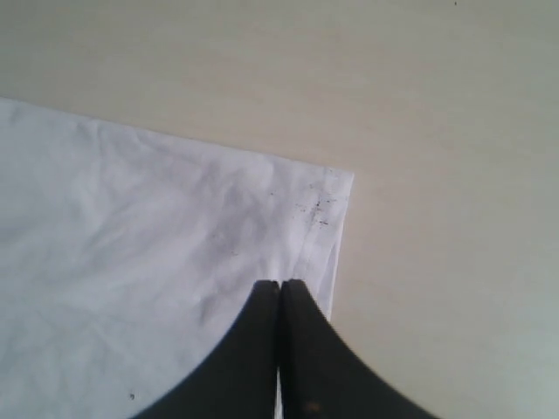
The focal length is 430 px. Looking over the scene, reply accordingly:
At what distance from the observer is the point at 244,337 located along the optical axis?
8.5 centimetres

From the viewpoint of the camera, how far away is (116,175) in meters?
0.298

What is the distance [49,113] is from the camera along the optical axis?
30.5 centimetres

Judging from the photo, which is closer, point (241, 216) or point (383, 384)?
point (383, 384)

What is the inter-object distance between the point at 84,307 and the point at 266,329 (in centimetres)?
23.0

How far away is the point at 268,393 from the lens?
0.068 metres

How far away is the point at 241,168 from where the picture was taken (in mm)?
304

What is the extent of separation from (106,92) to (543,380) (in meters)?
0.358

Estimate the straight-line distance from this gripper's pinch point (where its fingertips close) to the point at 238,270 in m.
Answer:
0.171

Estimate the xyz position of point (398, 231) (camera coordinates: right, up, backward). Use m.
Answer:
(0.084, -0.027, -0.301)

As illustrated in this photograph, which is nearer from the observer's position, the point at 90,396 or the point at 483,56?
the point at 90,396

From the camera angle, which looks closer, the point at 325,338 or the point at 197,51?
the point at 325,338

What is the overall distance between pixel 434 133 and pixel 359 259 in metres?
0.111

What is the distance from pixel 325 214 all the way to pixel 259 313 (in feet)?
0.684

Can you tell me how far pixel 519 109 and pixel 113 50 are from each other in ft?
1.002

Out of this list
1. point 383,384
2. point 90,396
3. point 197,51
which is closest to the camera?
point 383,384

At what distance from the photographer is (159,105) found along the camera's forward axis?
12.23 inches

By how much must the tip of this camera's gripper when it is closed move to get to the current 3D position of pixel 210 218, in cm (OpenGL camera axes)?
(-4.6, 1.5, -17.5)

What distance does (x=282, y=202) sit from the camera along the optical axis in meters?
0.300

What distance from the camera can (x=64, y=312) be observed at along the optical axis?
0.909 ft

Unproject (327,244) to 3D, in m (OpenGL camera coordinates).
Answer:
(0.034, -0.035, -0.296)

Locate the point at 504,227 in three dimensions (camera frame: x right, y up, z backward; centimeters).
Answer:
(16.0, -2.4, -30.7)

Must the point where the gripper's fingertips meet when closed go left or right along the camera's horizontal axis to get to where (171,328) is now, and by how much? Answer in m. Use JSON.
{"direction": "left", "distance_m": 0.068}

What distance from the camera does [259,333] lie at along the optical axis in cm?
8.7

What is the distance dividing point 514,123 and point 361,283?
0.169 metres

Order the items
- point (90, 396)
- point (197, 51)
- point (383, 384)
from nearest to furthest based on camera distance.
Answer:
point (383, 384) < point (90, 396) < point (197, 51)

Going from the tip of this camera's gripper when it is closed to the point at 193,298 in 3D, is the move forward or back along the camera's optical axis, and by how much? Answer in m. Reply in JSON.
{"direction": "forward", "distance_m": 0.163}
